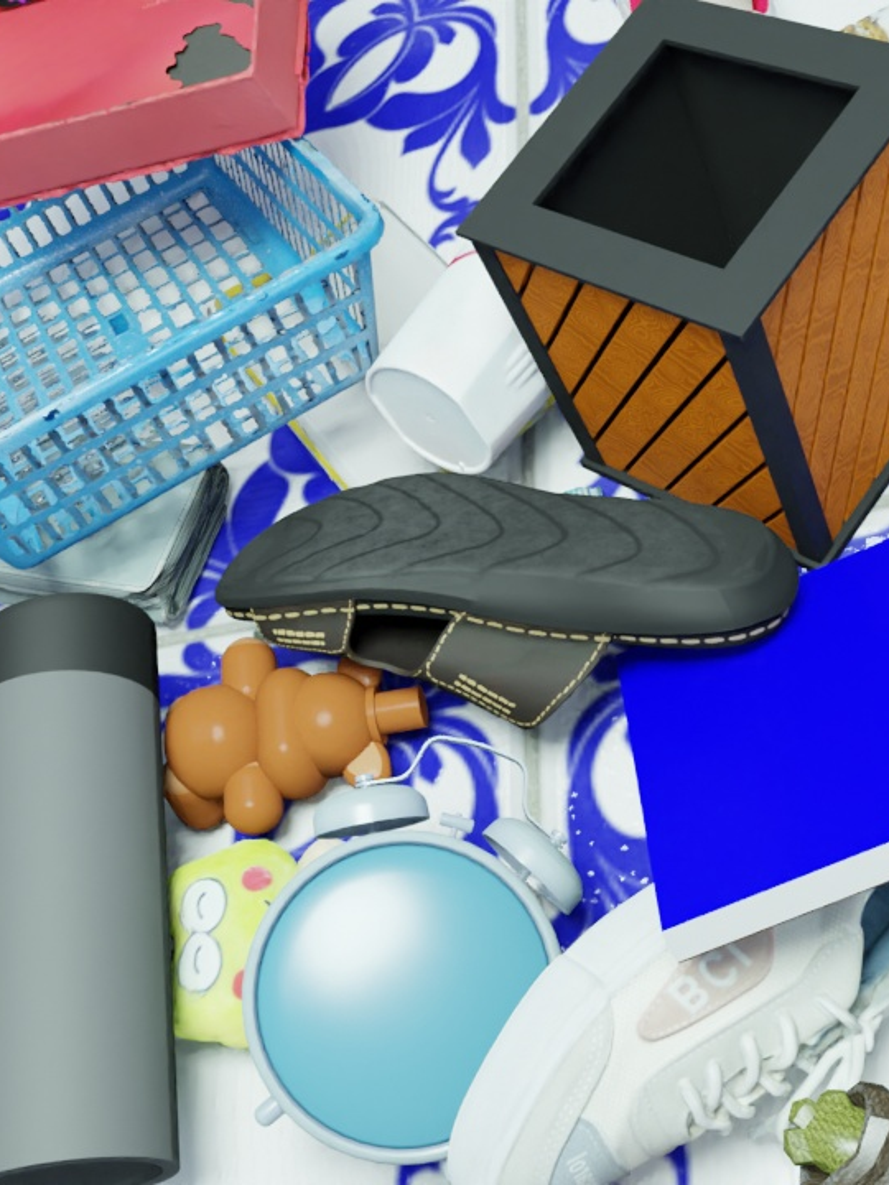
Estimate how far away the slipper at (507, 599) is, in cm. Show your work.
Edges: (224, 570), (772, 632)
Real span parallel to the image plane ≈ 24.5 cm
Span in the image = √((772 - 224)² + (632 - 570)²) = 551 px
Focal length ≈ 1510 px
Distance from the camera = focal length · real span / span in the image = 1510 · 24.5 / 551 = 67.1 cm
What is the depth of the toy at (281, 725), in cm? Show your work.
Edges: (165, 726), (427, 726)
Real span parallel to the image plane ≈ 12.1 cm
Span in the image = 427 - 165 = 262 px
Distance from the camera = focal length · real span / span in the image = 1510 · 12.1 / 262 = 69.7 cm
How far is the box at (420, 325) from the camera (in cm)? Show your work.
Edges: (468, 252), (376, 481)
Real span parallel to the image plane ≈ 13.3 cm
Span in the image = √((468 - 376)² + (481 - 252)²) = 247 px
Distance from the camera = focal length · real span / span in the image = 1510 · 13.3 / 247 = 81.3 cm
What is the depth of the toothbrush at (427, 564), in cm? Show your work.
Edges: (236, 555), (563, 542)
Real span parallel to the image plane ≈ 16.0 cm
Span in the image = √((563 - 236)² + (555 - 542)²) = 327 px
Distance from the camera = focal length · real span / span in the image = 1510 · 16.0 / 327 = 73.9 cm
